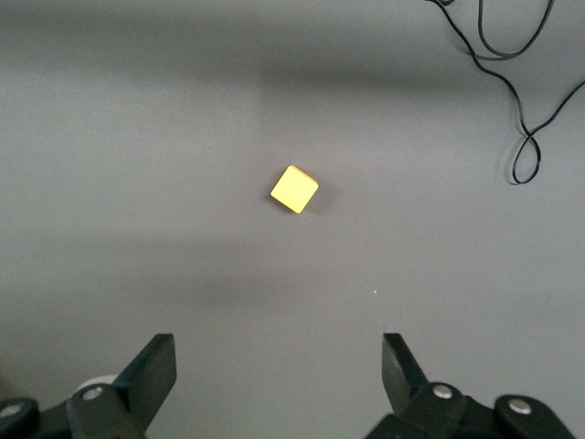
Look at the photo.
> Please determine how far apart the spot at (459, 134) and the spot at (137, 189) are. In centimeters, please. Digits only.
50.3
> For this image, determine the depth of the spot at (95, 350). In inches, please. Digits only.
24.1
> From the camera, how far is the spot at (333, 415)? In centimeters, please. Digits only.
62.0
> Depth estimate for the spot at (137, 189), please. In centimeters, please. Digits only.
55.8
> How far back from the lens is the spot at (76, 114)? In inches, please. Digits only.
21.3
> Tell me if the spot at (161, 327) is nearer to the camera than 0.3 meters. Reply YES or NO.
NO
